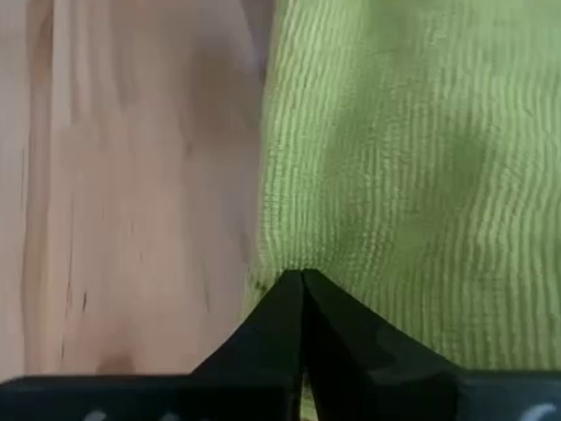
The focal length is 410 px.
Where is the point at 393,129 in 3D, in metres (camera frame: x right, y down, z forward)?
(0.033, -0.024, 0.121)

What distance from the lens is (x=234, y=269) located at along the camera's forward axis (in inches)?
4.78

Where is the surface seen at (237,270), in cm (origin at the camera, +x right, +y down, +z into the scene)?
(-1.3, 1.8, 12.1)

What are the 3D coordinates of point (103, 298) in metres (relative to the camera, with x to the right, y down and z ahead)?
(-0.056, 0.028, 0.127)

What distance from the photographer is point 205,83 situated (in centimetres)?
14.9

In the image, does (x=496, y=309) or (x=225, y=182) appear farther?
(x=225, y=182)

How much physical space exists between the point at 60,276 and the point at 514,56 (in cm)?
15.6

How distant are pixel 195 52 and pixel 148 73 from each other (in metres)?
0.02

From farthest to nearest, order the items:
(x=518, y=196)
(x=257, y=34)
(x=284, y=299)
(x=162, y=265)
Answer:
(x=257, y=34) > (x=162, y=265) > (x=518, y=196) > (x=284, y=299)

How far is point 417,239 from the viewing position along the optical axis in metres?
0.11

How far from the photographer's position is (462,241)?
0.346ft

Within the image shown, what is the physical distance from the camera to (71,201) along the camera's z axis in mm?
143

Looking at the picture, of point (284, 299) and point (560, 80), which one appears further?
point (560, 80)

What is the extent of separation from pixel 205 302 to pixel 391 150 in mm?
69

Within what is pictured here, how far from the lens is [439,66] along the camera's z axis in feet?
0.41

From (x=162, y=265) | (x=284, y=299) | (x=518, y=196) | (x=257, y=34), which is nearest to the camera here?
(x=284, y=299)

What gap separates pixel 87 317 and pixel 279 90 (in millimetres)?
92

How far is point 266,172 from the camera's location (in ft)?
0.40

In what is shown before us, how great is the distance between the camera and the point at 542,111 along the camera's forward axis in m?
0.11

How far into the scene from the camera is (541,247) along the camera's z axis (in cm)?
10.2

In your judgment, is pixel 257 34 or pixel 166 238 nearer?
pixel 166 238

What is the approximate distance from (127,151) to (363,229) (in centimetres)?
8.7

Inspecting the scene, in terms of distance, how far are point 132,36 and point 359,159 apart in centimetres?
10.9
